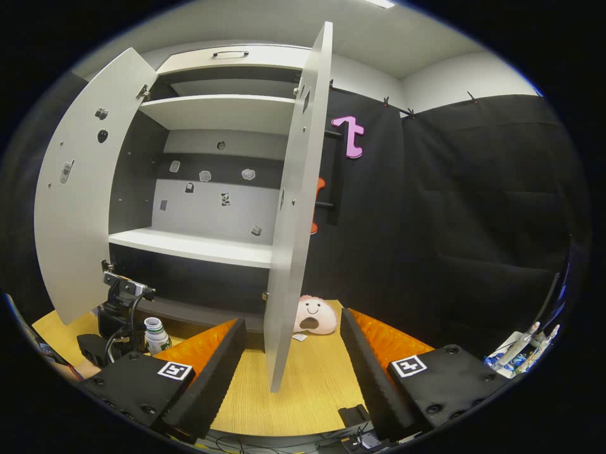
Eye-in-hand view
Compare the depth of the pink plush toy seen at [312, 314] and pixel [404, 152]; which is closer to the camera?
The pink plush toy seen at [312, 314]
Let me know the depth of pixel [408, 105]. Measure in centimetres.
Roughly 123.7 cm
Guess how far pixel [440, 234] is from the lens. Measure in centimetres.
Roughly 78.3 cm
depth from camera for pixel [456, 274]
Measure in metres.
Roughly 0.689 m
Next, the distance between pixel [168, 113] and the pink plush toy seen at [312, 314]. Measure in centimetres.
Roughly 86.5 cm
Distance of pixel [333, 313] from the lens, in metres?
Roughly 0.655 m
